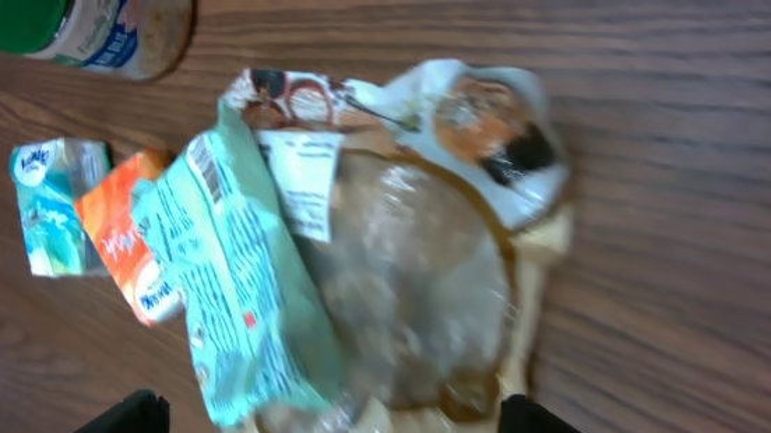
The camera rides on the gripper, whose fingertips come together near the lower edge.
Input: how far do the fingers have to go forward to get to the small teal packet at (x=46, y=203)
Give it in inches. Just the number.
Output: 6.0
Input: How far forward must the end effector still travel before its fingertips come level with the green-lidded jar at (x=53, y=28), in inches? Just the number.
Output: 4.5
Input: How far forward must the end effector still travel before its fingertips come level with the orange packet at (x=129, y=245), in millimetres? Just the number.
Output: 127
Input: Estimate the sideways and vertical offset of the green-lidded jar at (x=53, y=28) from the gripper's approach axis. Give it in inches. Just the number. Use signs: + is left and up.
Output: 4.3, 3.0
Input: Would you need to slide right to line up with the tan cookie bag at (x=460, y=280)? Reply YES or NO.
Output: YES.
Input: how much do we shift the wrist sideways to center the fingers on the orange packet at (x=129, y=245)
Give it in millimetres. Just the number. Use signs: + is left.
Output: 104
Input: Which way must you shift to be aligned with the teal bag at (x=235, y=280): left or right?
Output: left
